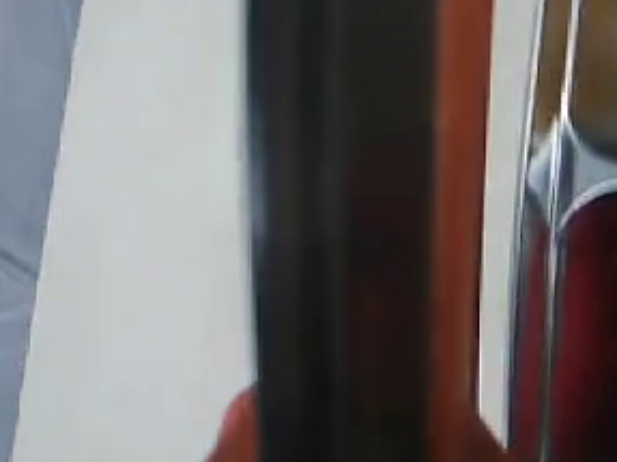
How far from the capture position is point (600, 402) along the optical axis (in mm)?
320

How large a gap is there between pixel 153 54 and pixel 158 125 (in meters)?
0.039

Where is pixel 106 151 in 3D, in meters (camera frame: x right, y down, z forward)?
(-0.108, -0.043, 0.567)

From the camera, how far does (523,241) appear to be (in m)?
0.304

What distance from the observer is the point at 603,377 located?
320mm

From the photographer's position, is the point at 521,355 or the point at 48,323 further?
the point at 48,323

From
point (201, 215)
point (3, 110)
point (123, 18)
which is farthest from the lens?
point (3, 110)

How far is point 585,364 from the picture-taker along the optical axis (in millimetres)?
316

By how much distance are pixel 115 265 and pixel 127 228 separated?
0.069ft

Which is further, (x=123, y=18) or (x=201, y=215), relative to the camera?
(x=123, y=18)

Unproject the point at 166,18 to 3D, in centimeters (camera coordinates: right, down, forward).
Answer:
(-7.3, -10.9, 54.1)

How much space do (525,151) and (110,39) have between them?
328mm

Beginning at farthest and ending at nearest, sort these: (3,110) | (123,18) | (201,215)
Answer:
1. (3,110)
2. (123,18)
3. (201,215)

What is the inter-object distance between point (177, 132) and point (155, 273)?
71 millimetres

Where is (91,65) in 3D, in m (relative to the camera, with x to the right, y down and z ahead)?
(-0.120, -0.091, 0.585)

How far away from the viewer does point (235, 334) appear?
1.582 ft

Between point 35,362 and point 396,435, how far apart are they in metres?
0.559

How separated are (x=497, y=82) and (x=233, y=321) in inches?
6.72

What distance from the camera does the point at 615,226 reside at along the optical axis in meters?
0.311

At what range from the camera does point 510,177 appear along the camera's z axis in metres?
0.381

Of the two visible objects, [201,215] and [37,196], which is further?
[37,196]

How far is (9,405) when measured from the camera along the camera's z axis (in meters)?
0.678

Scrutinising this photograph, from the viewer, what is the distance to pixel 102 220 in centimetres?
56.5
